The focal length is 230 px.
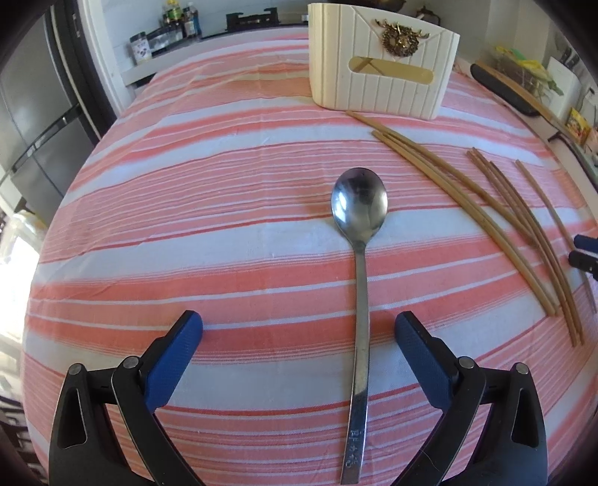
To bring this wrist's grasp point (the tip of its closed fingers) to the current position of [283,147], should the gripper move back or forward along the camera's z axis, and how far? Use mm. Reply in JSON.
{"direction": "forward", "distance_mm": 52}

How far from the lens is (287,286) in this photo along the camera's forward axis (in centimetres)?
12.2

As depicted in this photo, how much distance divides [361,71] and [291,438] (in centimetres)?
29.2

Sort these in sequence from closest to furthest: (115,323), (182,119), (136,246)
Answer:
(115,323), (136,246), (182,119)

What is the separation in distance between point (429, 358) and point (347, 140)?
180 millimetres

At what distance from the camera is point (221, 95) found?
0.825 ft

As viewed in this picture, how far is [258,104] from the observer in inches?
9.00

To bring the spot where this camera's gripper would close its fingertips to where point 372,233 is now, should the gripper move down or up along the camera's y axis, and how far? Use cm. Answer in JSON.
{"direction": "up", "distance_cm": 4.3}

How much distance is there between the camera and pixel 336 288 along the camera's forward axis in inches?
4.76

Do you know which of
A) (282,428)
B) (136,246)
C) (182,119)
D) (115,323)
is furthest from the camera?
(182,119)

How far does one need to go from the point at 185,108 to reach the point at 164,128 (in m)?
0.050

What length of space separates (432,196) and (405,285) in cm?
8.1

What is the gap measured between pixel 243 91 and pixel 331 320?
30.0cm

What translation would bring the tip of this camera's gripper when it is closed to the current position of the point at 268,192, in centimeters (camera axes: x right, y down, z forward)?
(-1.9, -7.3, 2.6)

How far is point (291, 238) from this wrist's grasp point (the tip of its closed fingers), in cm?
4.1

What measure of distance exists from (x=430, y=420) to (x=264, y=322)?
105 millimetres

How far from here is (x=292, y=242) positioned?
5.36 inches

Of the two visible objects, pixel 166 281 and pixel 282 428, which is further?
pixel 166 281

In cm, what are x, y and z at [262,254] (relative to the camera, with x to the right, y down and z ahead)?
(-2.0, 0.4, 13.2)

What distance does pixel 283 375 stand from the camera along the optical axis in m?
0.098

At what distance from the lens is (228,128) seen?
0.669 ft

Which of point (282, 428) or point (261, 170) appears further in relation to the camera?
point (261, 170)

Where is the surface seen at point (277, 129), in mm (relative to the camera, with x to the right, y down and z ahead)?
(-19, -112, 197)

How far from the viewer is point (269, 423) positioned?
0.086 metres

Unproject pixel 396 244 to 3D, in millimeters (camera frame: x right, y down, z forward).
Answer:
(61, -2, 133)

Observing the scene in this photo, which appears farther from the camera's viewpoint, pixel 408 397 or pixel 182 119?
pixel 182 119

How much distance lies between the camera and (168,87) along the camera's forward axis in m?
0.328
